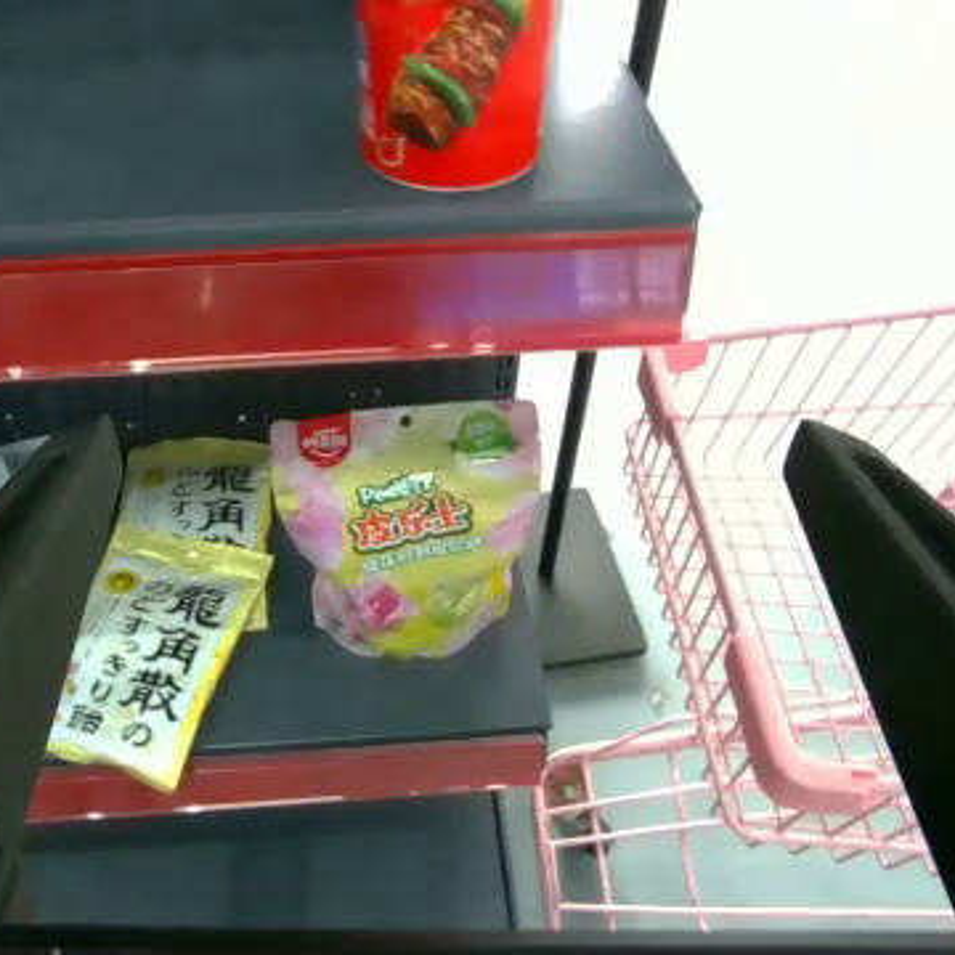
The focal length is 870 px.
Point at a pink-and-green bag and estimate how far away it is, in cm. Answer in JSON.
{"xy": [425, 531], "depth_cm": 56.0}
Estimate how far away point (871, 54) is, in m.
2.486
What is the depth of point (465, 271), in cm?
28.8
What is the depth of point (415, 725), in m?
0.604
